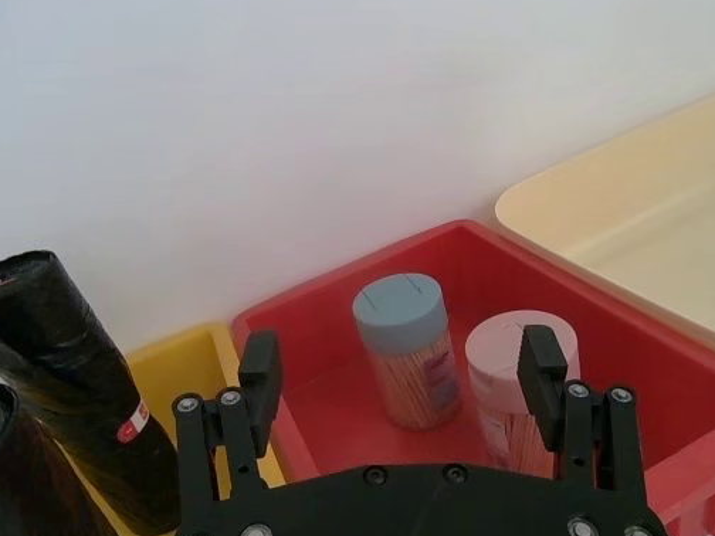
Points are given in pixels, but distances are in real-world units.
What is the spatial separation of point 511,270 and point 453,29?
0.544 feet

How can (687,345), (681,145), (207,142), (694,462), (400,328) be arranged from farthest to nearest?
1. (681,145)
2. (207,142)
3. (400,328)
4. (687,345)
5. (694,462)

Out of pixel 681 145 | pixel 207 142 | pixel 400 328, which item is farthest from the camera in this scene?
pixel 681 145

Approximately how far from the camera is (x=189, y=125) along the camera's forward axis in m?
0.340

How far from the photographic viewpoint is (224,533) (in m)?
0.102

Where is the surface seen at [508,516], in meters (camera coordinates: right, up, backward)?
(0.028, -0.047, -0.102)

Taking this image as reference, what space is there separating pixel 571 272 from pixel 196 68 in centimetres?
24.1

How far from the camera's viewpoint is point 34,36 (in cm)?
29.8

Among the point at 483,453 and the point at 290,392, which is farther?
the point at 290,392

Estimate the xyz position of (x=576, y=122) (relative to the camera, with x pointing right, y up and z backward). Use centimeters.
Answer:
(17.6, 11.7, -44.2)

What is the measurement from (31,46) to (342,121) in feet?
0.572

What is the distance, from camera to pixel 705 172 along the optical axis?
482 millimetres

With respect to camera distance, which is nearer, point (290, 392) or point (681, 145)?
point (290, 392)

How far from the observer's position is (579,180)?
427 millimetres

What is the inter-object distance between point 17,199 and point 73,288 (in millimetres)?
93

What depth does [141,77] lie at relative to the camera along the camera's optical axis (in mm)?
322

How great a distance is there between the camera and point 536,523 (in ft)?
0.327

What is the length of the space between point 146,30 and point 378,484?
29.2 centimetres

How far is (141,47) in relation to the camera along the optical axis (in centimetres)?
31.7

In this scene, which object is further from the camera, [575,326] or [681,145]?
[681,145]

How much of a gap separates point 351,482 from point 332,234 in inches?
11.54

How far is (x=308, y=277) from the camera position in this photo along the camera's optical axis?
0.398 m

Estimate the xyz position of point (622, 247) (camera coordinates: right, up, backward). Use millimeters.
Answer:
(212, 17, -436)
